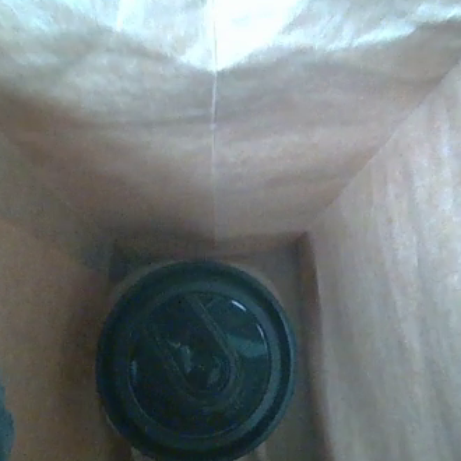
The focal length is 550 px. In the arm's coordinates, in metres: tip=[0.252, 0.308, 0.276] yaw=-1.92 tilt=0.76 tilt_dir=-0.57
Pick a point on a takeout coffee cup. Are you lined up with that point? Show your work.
Takeout coffee cup: at (197, 362)
Going straight down, the gripper lands at: (191, 381)
Error right in the picture ≈ 0.002 m
Error up in the picture ≈ 0.008 m
Picture right, in the arm's axes = (cos(yaw), sin(yaw)) = (cos(-1.92), sin(-1.92)) = (-0.342, -0.940)
Picture up, in the arm's axes = (-sin(yaw), cos(yaw)) = (0.940, -0.342)
Move = error right × picture right + error up × picture up = 0.002 × (-0.342, -0.940) + 0.008 × (0.940, -0.342) = (0.007, -0.005) m
Target = tip + move = (0.252, 0.308) + (0.007, -0.005) = (0.259, 0.303) m
Length of the move = √(0.007² + (-0.005)²) = 0.009 m
Lined up (within 0.02 m)? 0.009 < 0.02, so yes
